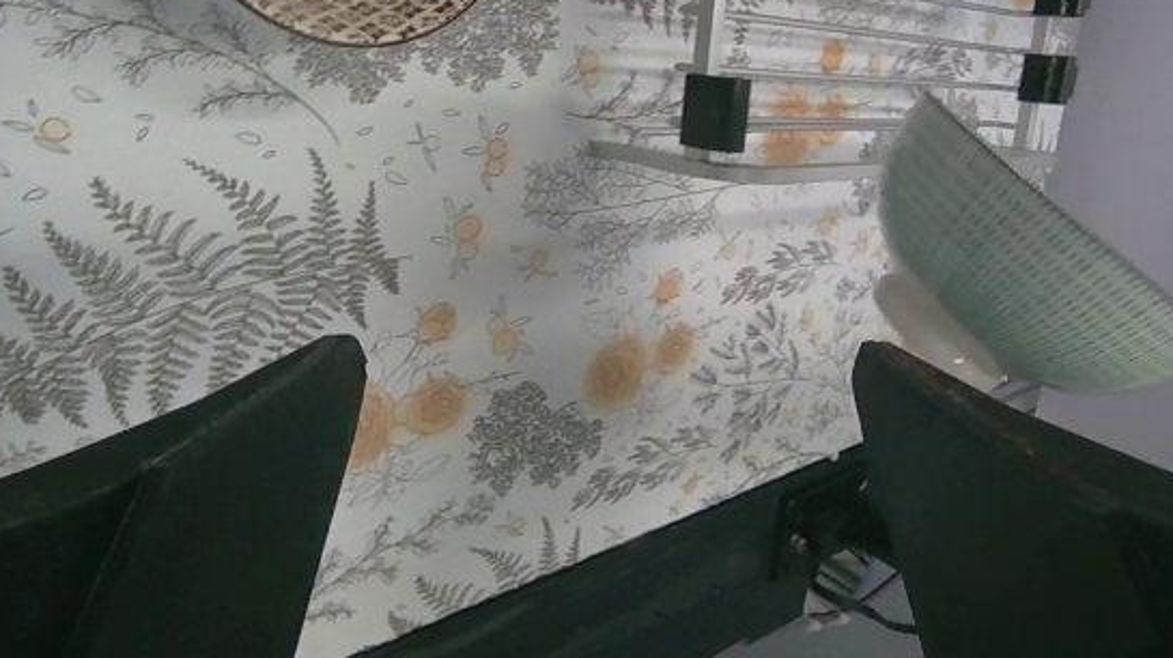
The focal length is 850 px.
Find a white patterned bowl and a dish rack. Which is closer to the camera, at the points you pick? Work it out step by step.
White patterned bowl: pixel (1064, 310), depth ≈ 21.4 cm
Dish rack: pixel (732, 127), depth ≈ 33.1 cm
Compare the depths: 21.4 < 33.1
Closer: white patterned bowl
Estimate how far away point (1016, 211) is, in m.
0.21
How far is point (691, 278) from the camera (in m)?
0.47
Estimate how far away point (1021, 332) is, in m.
0.23
